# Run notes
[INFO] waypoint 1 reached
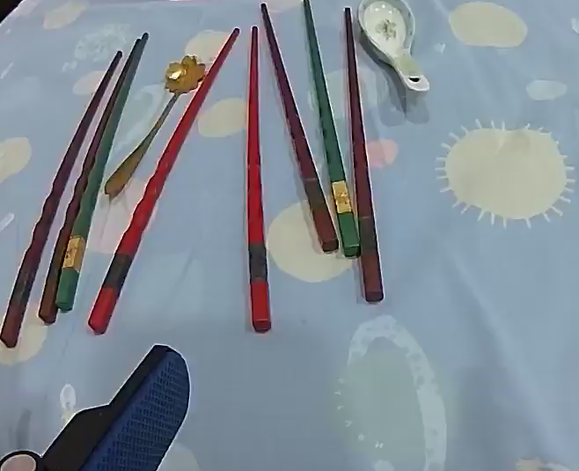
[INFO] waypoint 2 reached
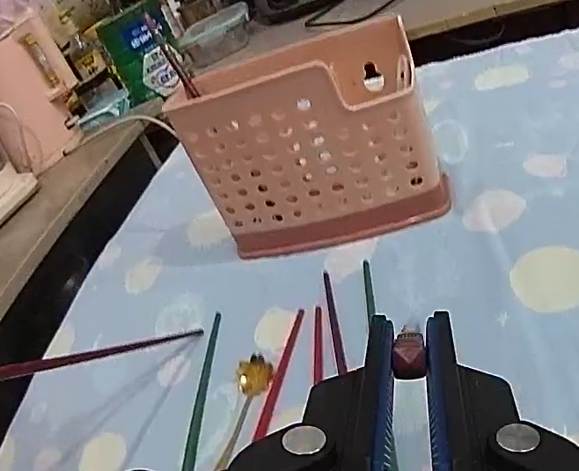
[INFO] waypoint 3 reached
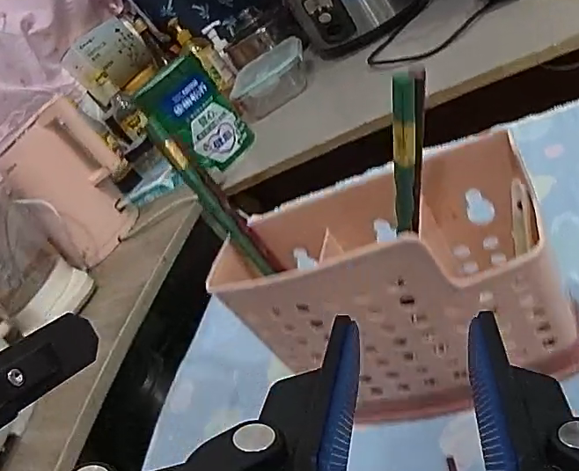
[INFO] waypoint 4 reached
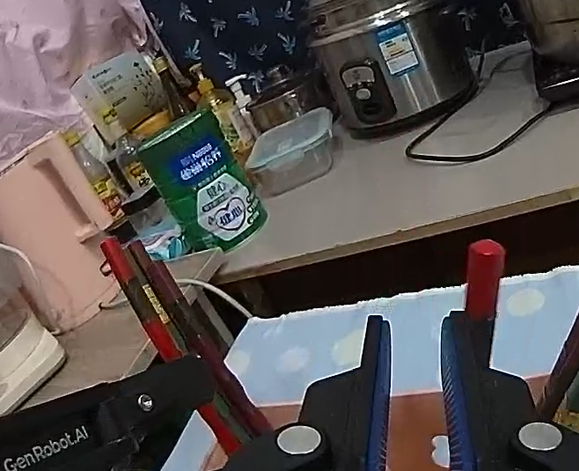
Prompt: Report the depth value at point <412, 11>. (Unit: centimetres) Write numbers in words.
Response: seventy-eight centimetres

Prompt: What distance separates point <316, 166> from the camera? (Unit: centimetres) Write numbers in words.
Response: eighty-six centimetres

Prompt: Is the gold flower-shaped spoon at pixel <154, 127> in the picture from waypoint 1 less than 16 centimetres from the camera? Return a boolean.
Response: false

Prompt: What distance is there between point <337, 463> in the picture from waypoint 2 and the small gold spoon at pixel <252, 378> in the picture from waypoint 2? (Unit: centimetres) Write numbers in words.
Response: twenty-nine centimetres

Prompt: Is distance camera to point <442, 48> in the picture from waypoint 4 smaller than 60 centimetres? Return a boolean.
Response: false

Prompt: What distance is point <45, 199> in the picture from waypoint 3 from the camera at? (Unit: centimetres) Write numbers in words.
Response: seventy-nine centimetres

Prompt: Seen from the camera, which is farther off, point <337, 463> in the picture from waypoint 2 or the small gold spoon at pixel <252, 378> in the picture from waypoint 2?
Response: the small gold spoon at pixel <252, 378> in the picture from waypoint 2

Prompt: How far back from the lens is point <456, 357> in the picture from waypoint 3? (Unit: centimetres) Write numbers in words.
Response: thirty centimetres

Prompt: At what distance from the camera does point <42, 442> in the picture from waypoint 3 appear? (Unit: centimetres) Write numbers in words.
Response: fifty-five centimetres

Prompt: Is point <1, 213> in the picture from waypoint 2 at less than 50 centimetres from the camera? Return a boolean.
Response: false

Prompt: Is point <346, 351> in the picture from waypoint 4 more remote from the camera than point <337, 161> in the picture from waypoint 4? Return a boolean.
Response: false

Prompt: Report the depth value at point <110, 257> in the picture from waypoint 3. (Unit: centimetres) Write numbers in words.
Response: eighty-four centimetres

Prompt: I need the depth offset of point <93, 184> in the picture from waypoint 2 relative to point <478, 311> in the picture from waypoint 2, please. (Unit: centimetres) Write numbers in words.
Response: forty-two centimetres

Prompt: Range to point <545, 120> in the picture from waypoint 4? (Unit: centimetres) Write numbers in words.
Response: sixty-six centimetres

